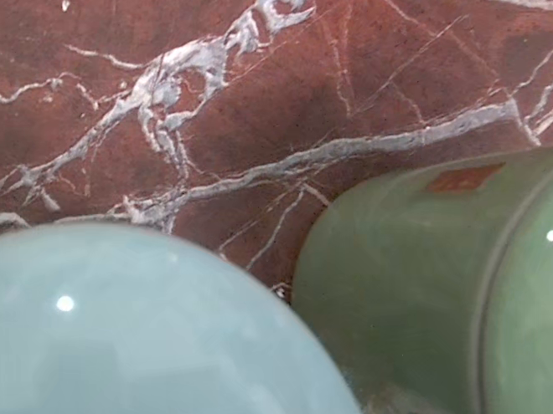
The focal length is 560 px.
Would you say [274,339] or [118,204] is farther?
[118,204]

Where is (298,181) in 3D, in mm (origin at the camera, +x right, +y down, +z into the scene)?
(5, -8, 192)

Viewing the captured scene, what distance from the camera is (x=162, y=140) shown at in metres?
0.176

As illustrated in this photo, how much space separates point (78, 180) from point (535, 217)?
0.369 ft

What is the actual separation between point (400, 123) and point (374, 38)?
0.028 m

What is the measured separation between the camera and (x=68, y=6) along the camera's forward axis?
0.165 metres

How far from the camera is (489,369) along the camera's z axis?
0.371 ft

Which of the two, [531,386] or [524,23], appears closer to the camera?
[531,386]

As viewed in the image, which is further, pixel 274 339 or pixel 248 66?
pixel 248 66

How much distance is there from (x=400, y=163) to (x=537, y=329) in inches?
3.92

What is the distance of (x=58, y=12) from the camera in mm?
164

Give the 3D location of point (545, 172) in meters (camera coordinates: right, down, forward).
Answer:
(0.045, -0.007, 0.124)

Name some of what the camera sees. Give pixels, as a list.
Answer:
- light blue tea canister (66,396)

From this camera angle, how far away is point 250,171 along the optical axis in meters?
0.186

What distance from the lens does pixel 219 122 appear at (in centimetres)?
18.3

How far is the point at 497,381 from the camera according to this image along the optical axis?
11.2 cm

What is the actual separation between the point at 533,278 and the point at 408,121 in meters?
0.101

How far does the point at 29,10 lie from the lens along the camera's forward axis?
0.526 feet
